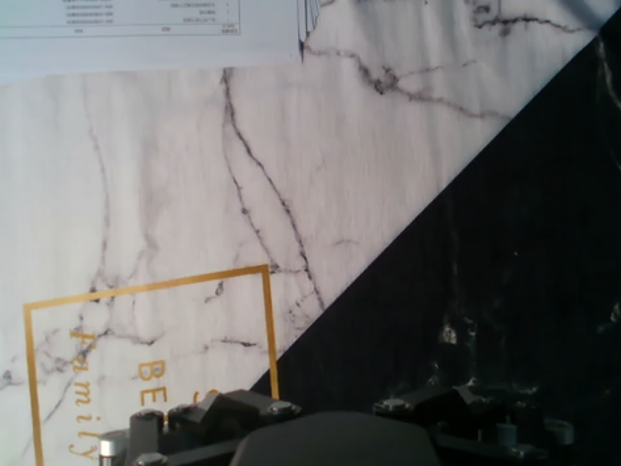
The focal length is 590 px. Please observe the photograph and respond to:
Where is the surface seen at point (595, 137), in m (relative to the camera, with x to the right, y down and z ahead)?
(0.203, -0.068, 0.411)

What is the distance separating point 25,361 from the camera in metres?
0.433

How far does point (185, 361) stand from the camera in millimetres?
427

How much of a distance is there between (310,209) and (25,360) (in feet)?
0.740

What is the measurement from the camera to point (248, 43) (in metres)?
0.423

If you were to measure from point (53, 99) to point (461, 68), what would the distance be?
0.947 feet

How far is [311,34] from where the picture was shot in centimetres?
42.1

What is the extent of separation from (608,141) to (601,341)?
14.3cm

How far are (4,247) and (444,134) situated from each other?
0.320m

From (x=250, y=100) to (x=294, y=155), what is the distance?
50 mm

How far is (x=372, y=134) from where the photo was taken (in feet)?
1.378

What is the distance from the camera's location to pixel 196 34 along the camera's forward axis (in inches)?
16.72

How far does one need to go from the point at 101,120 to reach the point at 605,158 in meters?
0.358

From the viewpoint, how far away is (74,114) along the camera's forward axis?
0.429 m

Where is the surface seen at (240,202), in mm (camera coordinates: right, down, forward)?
(-49, -21, 425)

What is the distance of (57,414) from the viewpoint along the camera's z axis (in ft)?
1.418

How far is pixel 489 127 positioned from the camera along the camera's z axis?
416mm

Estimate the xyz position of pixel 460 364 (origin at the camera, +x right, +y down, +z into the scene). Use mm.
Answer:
(107, 94, 418)
